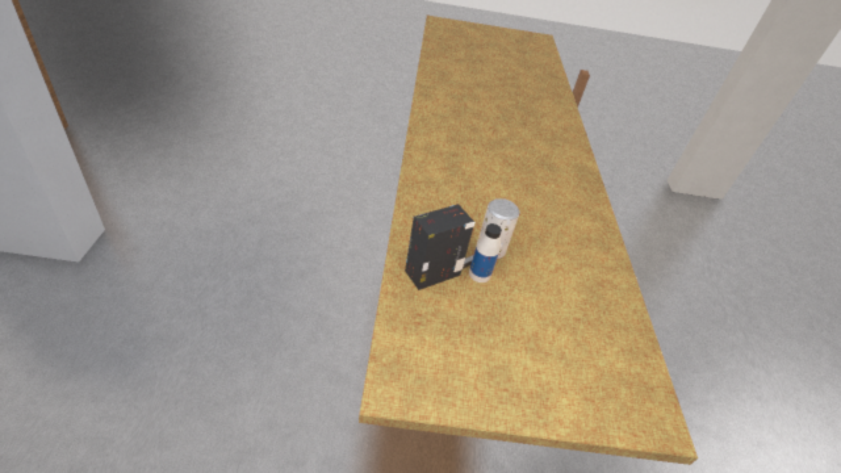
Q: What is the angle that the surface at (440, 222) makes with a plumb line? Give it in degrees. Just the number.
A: 90
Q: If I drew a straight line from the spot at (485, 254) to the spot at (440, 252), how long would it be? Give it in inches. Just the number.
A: 3.7
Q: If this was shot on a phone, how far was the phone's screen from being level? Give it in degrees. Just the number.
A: 47
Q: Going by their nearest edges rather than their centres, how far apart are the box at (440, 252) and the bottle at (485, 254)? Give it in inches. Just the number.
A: 0.8
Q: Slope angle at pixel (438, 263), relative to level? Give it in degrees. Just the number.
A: 90
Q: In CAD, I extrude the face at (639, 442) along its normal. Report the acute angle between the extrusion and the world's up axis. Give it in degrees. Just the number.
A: 1
